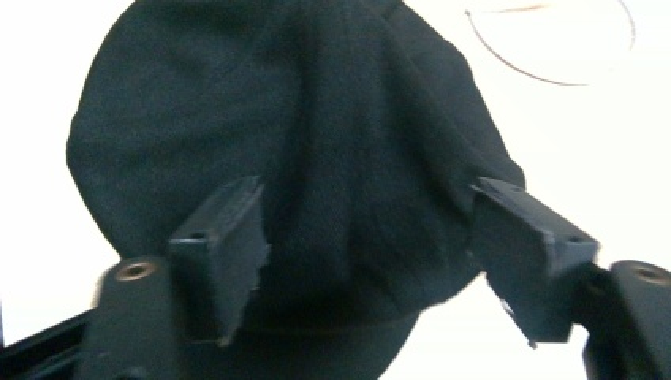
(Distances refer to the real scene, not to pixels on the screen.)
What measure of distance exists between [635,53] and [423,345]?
0.30m

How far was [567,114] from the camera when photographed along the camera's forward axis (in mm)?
254

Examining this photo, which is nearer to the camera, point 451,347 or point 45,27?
point 451,347

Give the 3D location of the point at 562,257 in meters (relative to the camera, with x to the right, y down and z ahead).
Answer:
(0.047, 0.014, 0.070)

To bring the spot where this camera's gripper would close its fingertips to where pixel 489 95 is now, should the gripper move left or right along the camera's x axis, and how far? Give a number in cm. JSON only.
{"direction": "right", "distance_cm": 10.5}

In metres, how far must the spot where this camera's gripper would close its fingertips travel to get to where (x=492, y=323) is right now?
0.13

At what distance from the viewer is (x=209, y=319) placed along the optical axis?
0.07 metres

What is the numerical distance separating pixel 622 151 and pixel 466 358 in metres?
0.19

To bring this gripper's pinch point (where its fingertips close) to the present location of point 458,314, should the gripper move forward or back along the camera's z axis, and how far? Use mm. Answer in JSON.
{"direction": "forward", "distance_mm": 79}

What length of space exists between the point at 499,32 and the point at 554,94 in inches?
2.63

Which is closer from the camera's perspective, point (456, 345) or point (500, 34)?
point (456, 345)

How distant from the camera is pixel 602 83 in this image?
0.27 meters

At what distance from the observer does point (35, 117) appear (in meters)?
0.24

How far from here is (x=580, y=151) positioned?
243mm

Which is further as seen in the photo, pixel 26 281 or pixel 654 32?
pixel 654 32

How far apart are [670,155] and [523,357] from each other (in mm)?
194

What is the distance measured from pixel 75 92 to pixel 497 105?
306 millimetres

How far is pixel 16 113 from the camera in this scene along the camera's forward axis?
23.7 centimetres

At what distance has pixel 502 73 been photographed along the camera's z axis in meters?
0.26

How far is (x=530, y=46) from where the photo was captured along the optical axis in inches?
10.70

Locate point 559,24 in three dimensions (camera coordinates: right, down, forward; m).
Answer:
(0.188, -0.137, 0.283)

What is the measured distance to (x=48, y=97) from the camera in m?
0.24

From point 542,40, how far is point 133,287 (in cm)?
32.6

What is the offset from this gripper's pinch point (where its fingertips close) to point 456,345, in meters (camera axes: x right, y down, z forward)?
(0.056, 0.079, 0.073)

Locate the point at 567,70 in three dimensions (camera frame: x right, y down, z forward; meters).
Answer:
(0.183, -0.093, 0.266)
